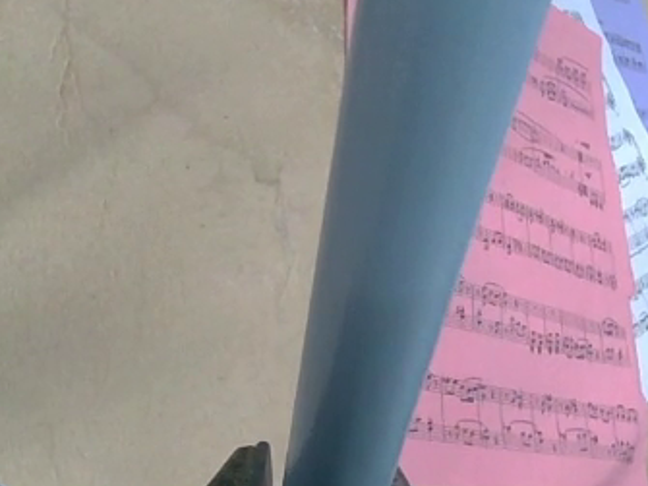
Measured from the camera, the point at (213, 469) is 28 cm away.
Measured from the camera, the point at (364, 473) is 9 cm away.
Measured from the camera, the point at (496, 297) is 40 cm away.
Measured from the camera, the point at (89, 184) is 29 cm away.
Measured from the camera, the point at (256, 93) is 35 cm away.
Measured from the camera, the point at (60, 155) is 28 cm away.
